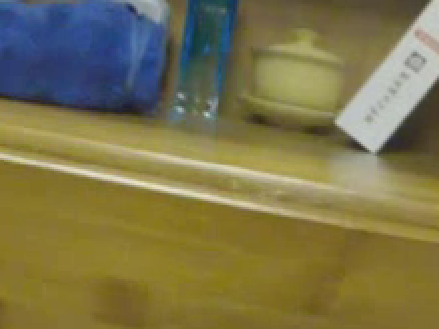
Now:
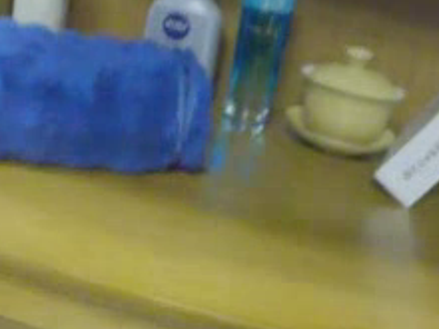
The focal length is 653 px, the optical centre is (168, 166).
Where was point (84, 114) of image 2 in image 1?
[34, 35]
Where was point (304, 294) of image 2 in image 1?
[282, 167]
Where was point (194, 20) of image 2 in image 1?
[141, 5]
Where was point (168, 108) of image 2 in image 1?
[121, 38]
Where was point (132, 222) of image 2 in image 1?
[84, 123]
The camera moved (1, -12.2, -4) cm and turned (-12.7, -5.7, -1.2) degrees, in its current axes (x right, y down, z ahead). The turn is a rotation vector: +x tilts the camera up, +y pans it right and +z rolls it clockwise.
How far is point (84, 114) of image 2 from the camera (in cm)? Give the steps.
Same point in image 1: (34, 35)
Lens distortion: too large to triangulate
Estimated depth ≈ 35.9 cm
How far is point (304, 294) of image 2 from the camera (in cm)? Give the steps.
Same point in image 1: (282, 167)
Lens distortion: too large to triangulate
Estimated depth ≈ 28.9 cm
